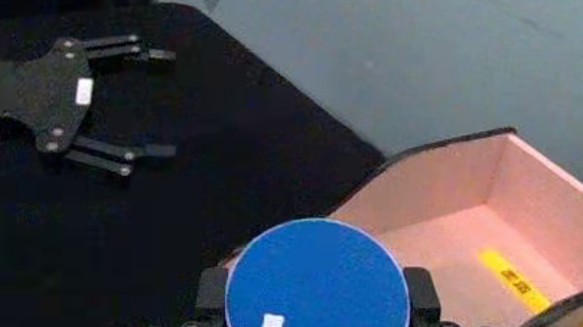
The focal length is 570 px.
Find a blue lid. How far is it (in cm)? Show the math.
Pixel: (316, 293)
Edges: (227, 304), (409, 304)
Apparent span = 409 - 227 = 182 px
Real span: about 4.5 cm
Depth = focal length * real span / apparent span = 570 * 4.5 / 182 = 14.1 cm
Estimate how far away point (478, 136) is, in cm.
33.0
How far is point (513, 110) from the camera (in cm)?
42.0
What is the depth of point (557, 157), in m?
0.397
